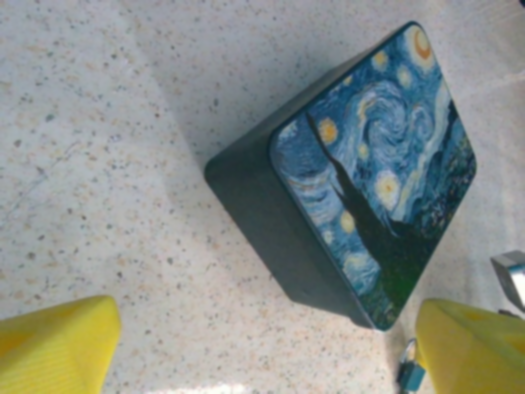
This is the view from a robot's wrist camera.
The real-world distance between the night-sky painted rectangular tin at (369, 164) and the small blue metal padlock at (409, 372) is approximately 23 centimetres.
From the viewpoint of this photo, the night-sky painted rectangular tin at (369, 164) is 18 centimetres away.
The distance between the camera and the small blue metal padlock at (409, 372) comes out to 29 centimetres.
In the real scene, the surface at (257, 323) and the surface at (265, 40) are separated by 20 centimetres, point to point.
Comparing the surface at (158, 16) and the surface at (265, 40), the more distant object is the surface at (265, 40).
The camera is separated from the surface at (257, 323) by 22 centimetres.
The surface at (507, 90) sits 51 centimetres from the camera.
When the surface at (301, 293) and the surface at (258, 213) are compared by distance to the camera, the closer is the surface at (258, 213).
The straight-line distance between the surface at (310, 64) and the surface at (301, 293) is 18 centimetres.
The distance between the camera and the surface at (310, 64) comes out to 26 centimetres.
